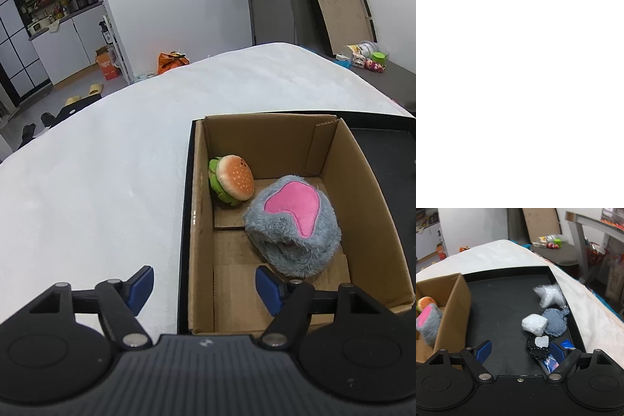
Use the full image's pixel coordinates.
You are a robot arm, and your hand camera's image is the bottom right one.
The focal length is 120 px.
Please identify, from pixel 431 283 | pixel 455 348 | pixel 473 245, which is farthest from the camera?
pixel 473 245

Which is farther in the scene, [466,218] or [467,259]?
[466,218]

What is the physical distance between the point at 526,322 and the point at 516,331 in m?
0.03

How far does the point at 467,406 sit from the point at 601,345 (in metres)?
0.27

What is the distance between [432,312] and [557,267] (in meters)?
0.41

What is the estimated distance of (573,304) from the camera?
0.954 feet

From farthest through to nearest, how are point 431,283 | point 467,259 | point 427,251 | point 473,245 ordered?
point 427,251, point 473,245, point 467,259, point 431,283

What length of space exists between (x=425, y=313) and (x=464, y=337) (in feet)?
0.30

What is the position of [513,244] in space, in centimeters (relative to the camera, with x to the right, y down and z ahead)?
(-3.3, -36.3, 57.1)

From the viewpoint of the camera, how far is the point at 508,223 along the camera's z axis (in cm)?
135.6

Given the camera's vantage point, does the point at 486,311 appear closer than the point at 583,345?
No

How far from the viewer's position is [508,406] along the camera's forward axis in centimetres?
3.7

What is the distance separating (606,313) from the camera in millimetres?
264

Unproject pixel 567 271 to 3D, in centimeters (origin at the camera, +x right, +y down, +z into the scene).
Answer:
(23.2, -20.1, 53.1)

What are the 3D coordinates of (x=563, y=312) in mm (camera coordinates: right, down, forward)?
(95, 1, 246)

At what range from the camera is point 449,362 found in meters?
0.07

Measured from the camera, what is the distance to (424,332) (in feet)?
0.52

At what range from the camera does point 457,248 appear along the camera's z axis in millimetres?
1237

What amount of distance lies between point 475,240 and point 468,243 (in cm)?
9.4

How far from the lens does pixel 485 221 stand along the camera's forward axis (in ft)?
3.87

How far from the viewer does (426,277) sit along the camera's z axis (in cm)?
43.7

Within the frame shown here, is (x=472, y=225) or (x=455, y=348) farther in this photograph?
(x=472, y=225)

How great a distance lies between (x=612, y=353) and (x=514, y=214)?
0.89 m
